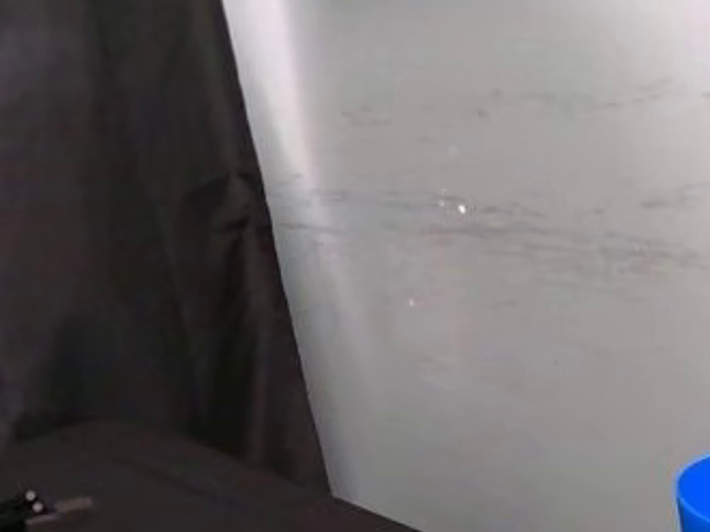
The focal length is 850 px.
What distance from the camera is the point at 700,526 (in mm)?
272

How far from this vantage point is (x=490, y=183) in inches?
34.05

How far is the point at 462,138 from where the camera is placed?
2.878ft

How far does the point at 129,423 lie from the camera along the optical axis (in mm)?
904

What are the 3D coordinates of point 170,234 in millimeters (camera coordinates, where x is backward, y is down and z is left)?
(-957, -33, 203)

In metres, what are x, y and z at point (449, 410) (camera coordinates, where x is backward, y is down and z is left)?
(-0.984, 0.171, -0.112)

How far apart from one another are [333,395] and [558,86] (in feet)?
1.75

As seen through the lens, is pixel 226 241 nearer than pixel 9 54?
No

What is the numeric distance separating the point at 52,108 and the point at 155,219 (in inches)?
5.98

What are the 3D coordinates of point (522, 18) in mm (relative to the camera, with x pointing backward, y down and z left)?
(-795, -228, -155)

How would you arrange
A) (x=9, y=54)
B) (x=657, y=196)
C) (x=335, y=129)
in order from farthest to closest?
(x=335, y=129) → (x=9, y=54) → (x=657, y=196)

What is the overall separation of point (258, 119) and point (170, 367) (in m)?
0.34

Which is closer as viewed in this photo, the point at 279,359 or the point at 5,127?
the point at 5,127

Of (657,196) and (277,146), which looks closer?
(657,196)

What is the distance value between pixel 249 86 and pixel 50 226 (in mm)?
332

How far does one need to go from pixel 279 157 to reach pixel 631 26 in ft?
1.63

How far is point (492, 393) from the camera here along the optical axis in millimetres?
929

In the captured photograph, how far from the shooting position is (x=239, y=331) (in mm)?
1014

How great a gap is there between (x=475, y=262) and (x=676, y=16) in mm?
321

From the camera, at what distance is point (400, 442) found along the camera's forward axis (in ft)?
3.48

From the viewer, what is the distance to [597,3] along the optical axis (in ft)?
2.42

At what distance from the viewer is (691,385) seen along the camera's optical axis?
0.75 metres

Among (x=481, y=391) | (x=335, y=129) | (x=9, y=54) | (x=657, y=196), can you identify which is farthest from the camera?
(x=335, y=129)
